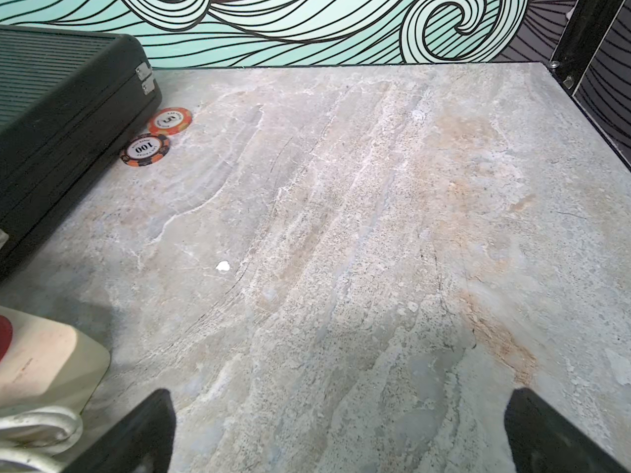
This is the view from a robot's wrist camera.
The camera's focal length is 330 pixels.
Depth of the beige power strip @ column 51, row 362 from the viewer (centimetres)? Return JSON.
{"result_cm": 16.0}

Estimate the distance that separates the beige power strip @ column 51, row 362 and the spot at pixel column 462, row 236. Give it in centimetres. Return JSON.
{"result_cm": 24.5}

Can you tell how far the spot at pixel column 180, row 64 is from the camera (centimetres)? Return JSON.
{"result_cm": 42.4}

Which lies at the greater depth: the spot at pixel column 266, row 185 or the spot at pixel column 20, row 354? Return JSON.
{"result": "spot at pixel column 266, row 185"}

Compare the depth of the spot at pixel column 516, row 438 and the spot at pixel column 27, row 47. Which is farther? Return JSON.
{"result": "spot at pixel column 27, row 47"}

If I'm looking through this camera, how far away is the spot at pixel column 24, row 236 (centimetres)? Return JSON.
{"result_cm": 22.4}

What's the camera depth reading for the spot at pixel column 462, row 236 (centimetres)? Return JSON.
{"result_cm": 23.8}

